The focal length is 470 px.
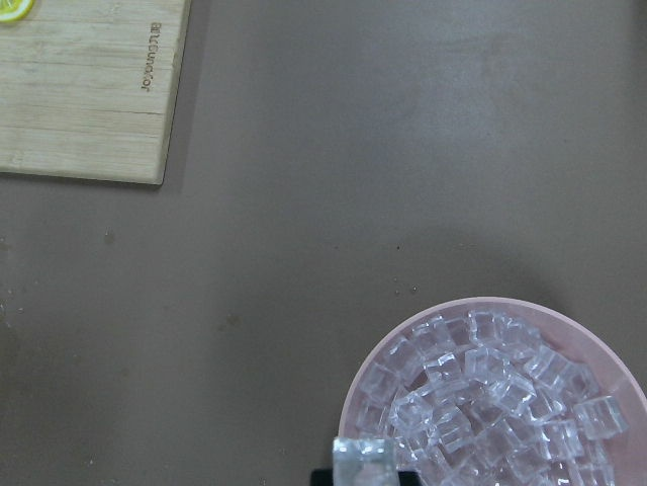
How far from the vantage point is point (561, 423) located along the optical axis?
1.071 feet

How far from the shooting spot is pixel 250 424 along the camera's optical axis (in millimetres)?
410

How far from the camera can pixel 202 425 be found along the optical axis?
0.414 meters

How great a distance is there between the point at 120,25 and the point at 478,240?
399mm

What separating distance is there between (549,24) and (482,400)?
1.108 feet

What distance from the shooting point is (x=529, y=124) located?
41.7 centimetres

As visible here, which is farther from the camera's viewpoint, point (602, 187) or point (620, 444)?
point (602, 187)

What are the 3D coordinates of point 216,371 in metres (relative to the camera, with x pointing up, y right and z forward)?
(-0.116, -0.097, 0.419)

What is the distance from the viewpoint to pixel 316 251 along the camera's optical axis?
1.390 feet

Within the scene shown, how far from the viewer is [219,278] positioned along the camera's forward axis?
0.430 metres

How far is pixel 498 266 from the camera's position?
0.404m

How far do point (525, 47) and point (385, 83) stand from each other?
0.130 metres

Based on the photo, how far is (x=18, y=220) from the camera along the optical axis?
1.511 feet

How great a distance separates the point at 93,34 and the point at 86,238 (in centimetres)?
20.1

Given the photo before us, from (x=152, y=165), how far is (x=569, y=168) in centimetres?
37.6

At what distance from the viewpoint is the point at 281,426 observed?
40.7cm

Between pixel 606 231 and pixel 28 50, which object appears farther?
pixel 28 50

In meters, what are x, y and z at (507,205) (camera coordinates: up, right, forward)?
(0.032, 0.161, 0.410)

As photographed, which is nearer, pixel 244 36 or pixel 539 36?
pixel 539 36

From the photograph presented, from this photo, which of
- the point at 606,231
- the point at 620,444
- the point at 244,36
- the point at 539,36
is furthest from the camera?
the point at 244,36

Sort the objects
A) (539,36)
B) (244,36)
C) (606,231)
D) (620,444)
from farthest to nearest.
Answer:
(244,36)
(539,36)
(606,231)
(620,444)

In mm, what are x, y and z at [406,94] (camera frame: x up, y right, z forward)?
(136, 76, 433)

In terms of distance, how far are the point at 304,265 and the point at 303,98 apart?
159mm
